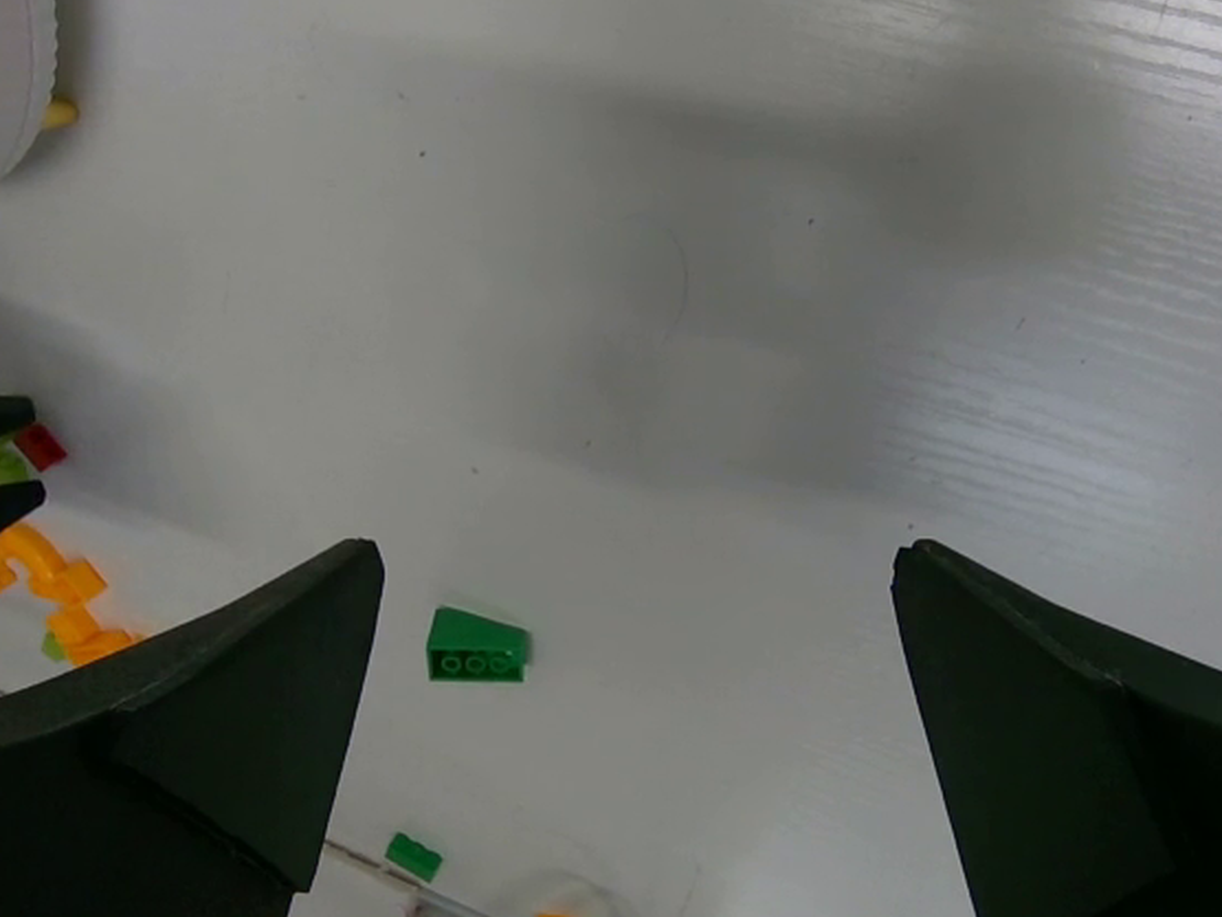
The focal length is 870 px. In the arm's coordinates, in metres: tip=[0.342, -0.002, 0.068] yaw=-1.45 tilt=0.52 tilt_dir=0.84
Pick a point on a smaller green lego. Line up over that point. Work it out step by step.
Smaller green lego: pixel (407, 852)
Where the gripper would land: (755, 372)
Offset right in the picture ≈ -0.142 m
Offset up in the picture ≈ -0.248 m
Picture right, in the arm's axes = (cos(yaw), sin(yaw)) = (cos(-1.45), sin(-1.45)) = (0.121, -0.993)
Picture up, in the arm's axes = (-sin(yaw), cos(yaw)) = (0.993, 0.121)
Move = offset right × picture right + offset up × picture up = -0.142 × (0.121, -0.993) + (-0.248) × (0.993, 0.121) = (-0.263, 0.111) m
Target = tip + move = (0.342, -0.002) + (-0.263, 0.111) = (0.079, 0.109) m
Distance to move = √((-0.263)² + 0.111²) = 0.285 m
Lined up already (within 0.02 m)? 0.285 ≥ 0.02, so no
